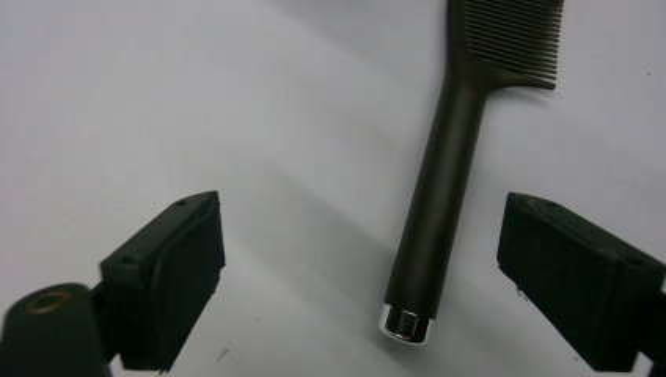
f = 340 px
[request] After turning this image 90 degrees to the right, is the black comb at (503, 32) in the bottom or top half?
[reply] bottom
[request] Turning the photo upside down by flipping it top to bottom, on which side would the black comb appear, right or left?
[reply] right
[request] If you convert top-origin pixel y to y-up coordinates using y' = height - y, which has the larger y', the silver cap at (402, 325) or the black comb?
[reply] the black comb
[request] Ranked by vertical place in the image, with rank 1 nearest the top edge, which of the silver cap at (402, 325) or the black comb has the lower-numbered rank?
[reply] the black comb
